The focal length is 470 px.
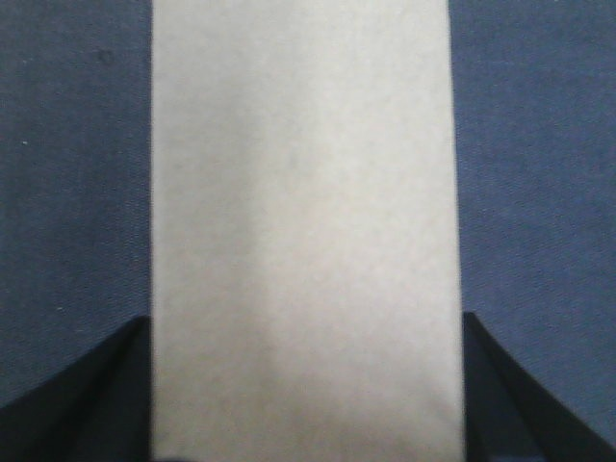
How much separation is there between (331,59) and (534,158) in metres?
0.206

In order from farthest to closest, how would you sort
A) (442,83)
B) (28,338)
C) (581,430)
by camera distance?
(28,338) > (442,83) > (581,430)

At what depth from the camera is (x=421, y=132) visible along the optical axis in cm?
8.7

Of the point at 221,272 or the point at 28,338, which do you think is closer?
the point at 221,272

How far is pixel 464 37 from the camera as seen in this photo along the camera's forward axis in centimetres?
26.3

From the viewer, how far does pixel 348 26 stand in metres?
0.088

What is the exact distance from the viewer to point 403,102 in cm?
8.7

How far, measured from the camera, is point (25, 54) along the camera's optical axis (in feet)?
0.854

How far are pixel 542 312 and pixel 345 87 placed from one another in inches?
8.20

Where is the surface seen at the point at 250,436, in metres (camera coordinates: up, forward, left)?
(-0.036, 0.076, 0.008)

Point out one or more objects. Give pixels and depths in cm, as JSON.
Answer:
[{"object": "package", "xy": [303, 232], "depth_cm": 8.2}]

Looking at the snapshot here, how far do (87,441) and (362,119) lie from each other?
2.71 inches

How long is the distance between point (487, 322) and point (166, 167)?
208 millimetres

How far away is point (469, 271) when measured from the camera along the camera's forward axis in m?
0.245

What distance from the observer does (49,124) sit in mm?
254

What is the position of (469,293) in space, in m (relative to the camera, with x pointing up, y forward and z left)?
(-0.042, 0.243, -0.087)

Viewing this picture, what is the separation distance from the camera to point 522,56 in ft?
0.863

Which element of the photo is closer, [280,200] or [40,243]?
[280,200]
